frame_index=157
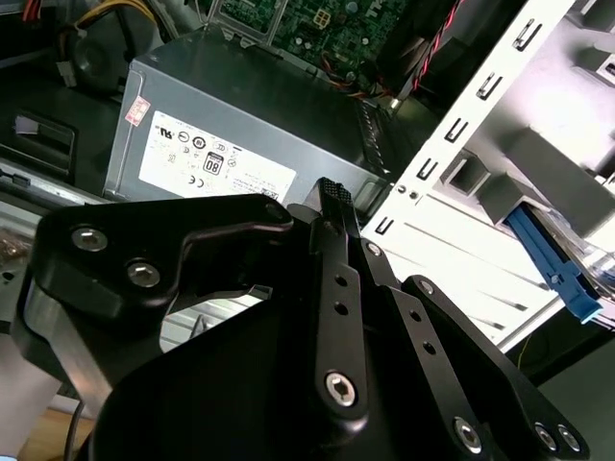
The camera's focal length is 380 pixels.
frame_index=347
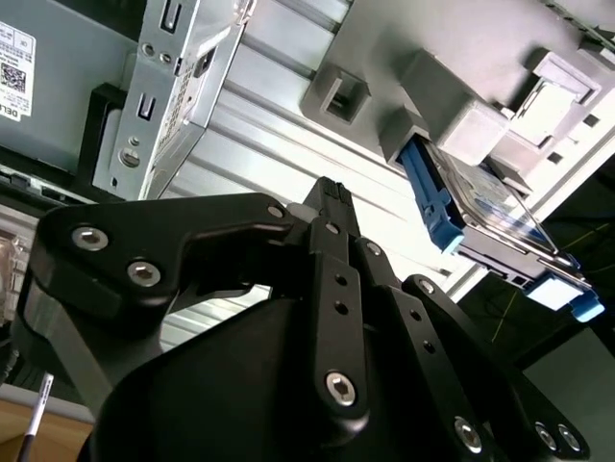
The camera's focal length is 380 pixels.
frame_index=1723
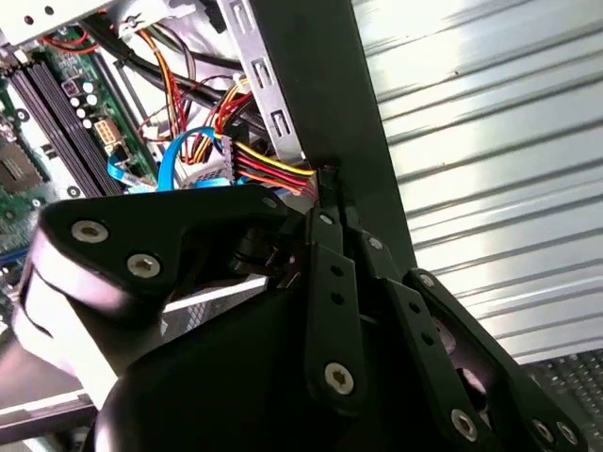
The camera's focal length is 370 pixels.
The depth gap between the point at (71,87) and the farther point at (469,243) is 4 inches.
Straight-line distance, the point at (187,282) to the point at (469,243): 14 inches.
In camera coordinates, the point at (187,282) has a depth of 4 inches.
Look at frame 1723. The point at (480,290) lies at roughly 17 inches from the camera.
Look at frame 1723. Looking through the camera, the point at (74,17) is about 6 inches away.
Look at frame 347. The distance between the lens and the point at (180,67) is 6 inches.
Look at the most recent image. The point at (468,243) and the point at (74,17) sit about 15 inches from each other.
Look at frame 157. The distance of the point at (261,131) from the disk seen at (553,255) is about 10 inches.
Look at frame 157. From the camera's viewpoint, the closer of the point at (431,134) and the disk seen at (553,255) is the point at (431,134).
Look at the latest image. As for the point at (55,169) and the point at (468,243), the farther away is the point at (468,243).
